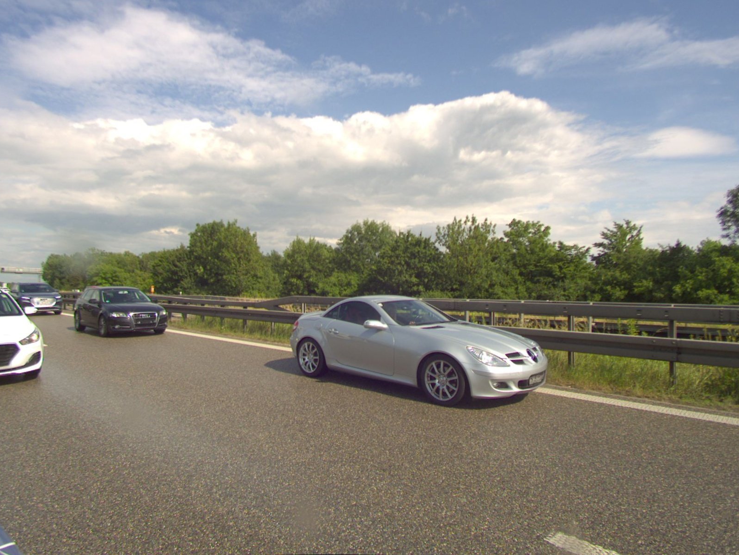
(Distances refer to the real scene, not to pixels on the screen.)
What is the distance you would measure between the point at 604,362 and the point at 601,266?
38.2 m

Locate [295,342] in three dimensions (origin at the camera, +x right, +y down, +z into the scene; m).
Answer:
(-1.21, 1.04, 7.43)

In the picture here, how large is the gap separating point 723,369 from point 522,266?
31614 mm

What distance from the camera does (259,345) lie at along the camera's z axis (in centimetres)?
1095

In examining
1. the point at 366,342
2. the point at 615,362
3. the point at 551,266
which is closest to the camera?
the point at 366,342

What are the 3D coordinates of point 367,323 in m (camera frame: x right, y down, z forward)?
(-0.03, 0.64, 6.57)

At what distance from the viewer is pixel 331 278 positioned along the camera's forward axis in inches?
1952

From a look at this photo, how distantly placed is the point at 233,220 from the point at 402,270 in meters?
33.5

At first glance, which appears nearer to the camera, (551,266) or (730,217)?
(730,217)

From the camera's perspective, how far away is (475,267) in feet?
140

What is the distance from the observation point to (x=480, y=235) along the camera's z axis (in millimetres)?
40076

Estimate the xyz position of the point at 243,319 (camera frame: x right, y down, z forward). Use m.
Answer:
(-3.68, 1.18, 13.14)

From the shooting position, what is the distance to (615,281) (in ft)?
102

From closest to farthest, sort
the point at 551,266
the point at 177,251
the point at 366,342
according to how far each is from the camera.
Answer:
1. the point at 366,342
2. the point at 551,266
3. the point at 177,251

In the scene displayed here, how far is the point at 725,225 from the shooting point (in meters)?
29.2

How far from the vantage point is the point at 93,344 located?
11.2 meters

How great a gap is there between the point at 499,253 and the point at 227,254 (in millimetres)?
37327

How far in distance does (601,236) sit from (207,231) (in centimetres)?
5328

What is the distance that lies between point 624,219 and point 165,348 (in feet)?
140

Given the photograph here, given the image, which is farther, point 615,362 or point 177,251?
point 177,251

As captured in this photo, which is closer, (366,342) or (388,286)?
(366,342)

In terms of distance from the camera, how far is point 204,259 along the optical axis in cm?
6860

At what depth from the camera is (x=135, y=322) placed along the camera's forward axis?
1283cm
